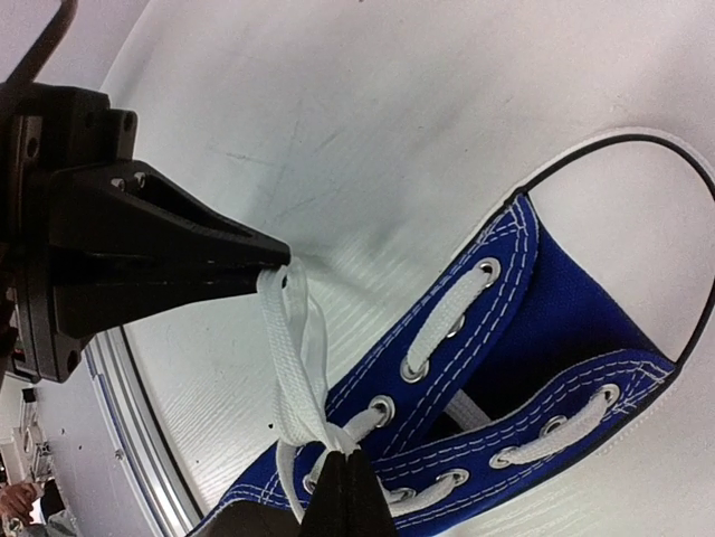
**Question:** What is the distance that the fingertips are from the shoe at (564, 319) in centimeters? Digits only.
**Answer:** 6.7

